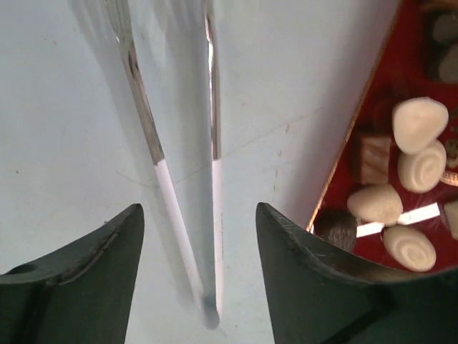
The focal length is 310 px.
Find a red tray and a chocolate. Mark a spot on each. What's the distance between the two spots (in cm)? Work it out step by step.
Red tray: pixel (397, 82), depth: about 20.5 cm
Chocolate: pixel (371, 143), depth: about 20.3 cm
Gap across the image: about 4.5 cm
Depth gap = 20.5 - 20.3 = 0.2 cm
Total distance = sqrt(gap across the image^2 + depth gap^2) = sqrt(4.5^2 + 0.2^2) = 4.5 cm
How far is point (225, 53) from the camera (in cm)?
21.9
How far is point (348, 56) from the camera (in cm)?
20.8
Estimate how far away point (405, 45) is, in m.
0.20
